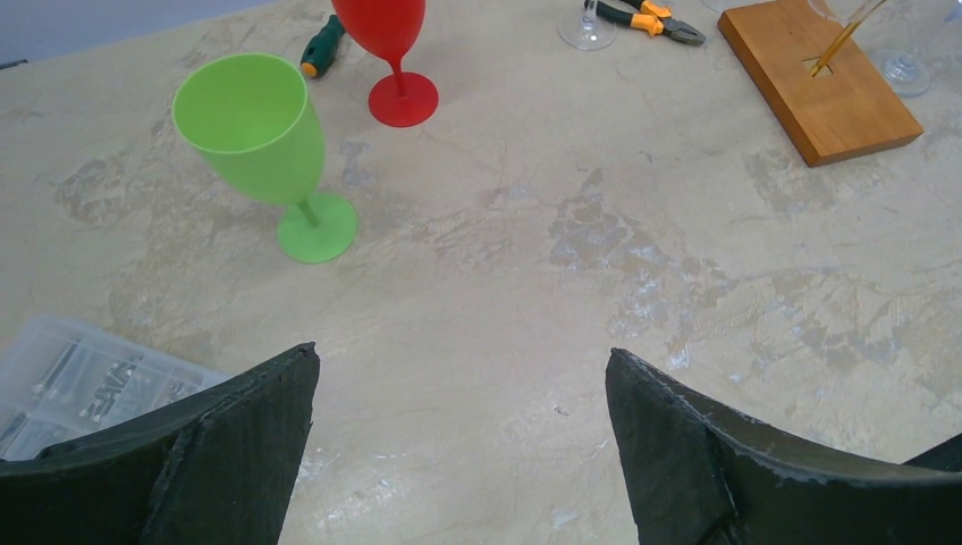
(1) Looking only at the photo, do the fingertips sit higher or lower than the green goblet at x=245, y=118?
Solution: lower
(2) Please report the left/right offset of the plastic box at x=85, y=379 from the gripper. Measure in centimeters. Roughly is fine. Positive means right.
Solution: -32
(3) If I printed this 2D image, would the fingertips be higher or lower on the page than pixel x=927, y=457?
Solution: higher
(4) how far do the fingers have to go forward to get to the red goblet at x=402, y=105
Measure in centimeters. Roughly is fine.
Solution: 40
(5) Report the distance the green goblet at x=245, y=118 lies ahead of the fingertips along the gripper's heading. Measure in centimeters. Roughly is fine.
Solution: 24
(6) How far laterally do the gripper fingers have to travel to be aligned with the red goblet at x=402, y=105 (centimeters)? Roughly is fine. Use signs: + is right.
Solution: -8
